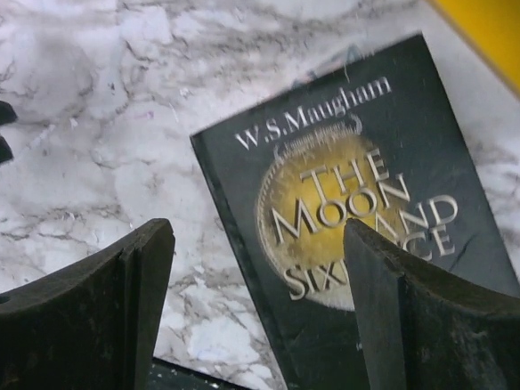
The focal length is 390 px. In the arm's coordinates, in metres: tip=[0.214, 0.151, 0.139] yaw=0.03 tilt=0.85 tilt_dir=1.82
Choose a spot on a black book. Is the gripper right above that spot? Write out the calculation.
Black book: pixel (347, 149)
Spot straight below the gripper: (298, 202)
Offset right in the image ≈ 0.030 m
Offset up in the image ≈ 0.031 m
Image right, in the arm's axes = (cos(yaw), sin(yaw)) = (cos(0.03), sin(0.03)) = (1.000, 0.030)
Image up, in the arm's axes = (-sin(yaw), cos(yaw)) = (-0.030, 1.000)
Move = offset right × image right + offset up × image up = 0.030 × (1.000, 0.030) + 0.031 × (-0.030, 1.000) = (0.029, 0.032) m
New position = tip + move = (0.214, 0.151) + (0.029, 0.032) = (0.243, 0.183) m
Length of the move = √(0.029² + 0.032²) = 0.043 m
Lined up (within 0.02 m)? 0.043 ≥ 0.02, so no
